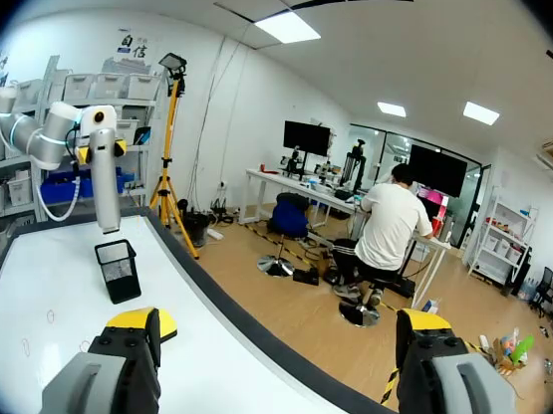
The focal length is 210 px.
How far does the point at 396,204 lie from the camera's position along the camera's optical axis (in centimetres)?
125.0

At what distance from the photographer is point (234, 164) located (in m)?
3.128

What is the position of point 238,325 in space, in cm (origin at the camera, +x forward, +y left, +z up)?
(33.5, 7.0, -21.5)

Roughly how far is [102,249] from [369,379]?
55.90 inches

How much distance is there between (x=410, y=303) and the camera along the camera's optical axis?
5.360 ft

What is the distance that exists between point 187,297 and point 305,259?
1.983 m

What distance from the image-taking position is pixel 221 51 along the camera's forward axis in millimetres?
2280

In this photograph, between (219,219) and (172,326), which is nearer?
(172,326)

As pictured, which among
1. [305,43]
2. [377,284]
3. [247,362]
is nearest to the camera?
[247,362]

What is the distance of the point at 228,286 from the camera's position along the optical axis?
5.204 feet

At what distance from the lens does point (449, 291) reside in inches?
76.02

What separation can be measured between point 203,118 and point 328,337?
2.776m

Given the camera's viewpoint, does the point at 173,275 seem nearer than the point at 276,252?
Yes

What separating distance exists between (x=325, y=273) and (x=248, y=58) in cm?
315.6

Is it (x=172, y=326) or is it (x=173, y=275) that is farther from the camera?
(x=173, y=275)

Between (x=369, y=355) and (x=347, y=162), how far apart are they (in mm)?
3555

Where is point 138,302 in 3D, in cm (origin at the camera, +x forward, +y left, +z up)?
(31.7, 27.2, -18.1)

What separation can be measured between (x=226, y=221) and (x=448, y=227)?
8.535 feet

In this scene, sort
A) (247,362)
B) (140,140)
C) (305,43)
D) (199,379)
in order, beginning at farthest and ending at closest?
1. (305,43)
2. (140,140)
3. (247,362)
4. (199,379)

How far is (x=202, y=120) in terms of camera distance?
250.5 centimetres

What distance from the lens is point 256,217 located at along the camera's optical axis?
2.979m

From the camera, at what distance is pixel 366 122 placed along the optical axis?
17.360ft

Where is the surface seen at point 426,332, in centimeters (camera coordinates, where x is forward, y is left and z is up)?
(5.6, -6.1, -4.9)
